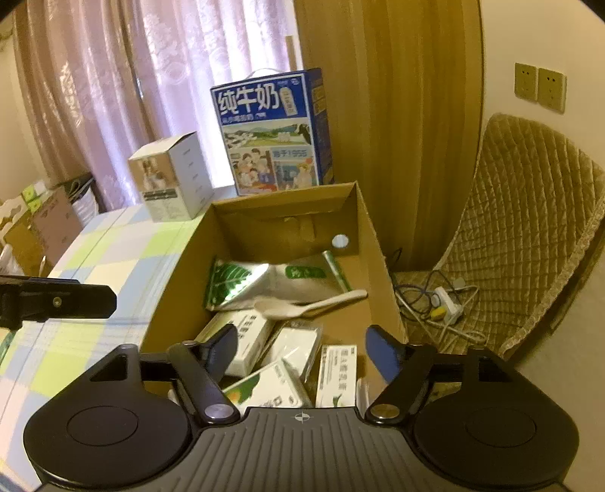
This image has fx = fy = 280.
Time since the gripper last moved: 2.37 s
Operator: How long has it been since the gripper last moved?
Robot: 2.37 s
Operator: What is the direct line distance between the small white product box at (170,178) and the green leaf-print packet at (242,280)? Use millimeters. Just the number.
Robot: 351
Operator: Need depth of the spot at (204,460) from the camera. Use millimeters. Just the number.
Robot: 42
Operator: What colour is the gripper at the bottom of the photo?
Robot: Black
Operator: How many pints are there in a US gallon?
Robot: There are eight pints in a US gallon.
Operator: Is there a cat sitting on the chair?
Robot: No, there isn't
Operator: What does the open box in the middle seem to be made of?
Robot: Cardboard
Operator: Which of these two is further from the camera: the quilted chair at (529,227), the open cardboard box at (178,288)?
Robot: quilted chair
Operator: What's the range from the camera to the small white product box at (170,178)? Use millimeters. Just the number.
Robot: 549
